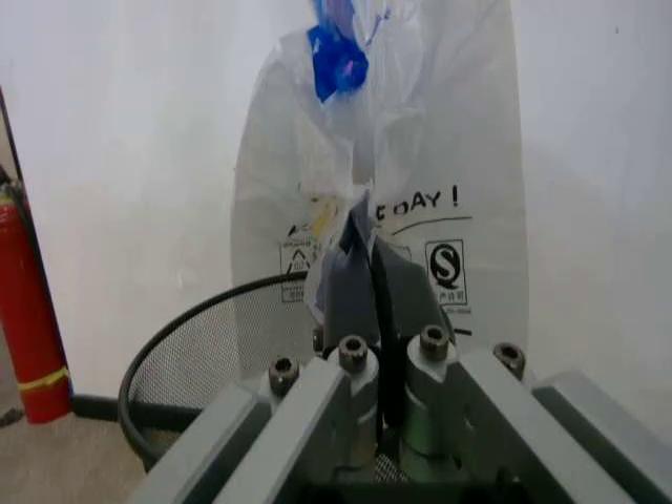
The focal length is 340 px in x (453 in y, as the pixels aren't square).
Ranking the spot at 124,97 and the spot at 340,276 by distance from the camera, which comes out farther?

The spot at 124,97

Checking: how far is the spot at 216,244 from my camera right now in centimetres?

65.8 cm

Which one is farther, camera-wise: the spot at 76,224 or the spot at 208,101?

The spot at 76,224

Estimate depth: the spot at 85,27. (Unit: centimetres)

64.1 cm

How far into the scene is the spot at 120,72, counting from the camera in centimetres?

64.2 cm

